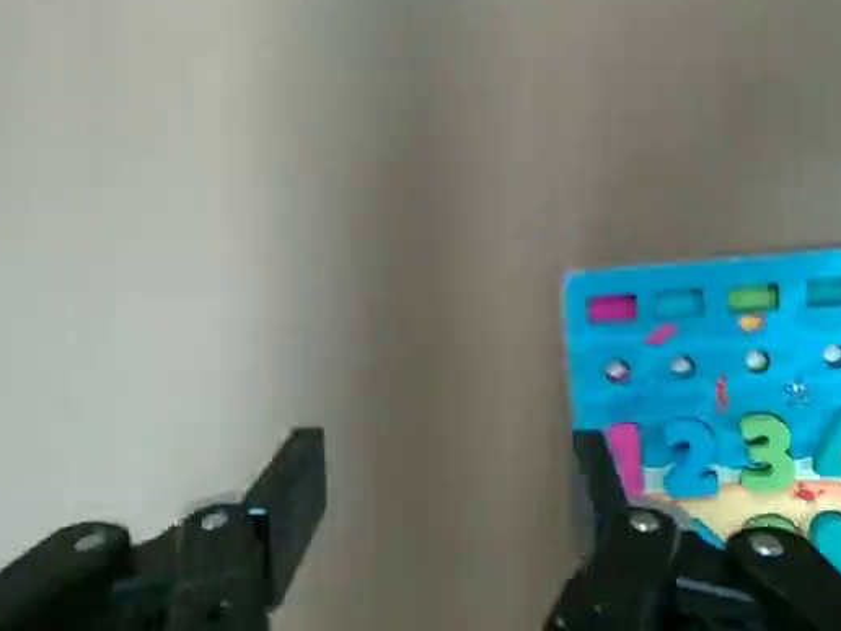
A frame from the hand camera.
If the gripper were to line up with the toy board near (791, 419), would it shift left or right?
Right
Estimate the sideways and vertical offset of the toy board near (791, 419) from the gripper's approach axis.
6.4 inches to the right, 2.3 inches down
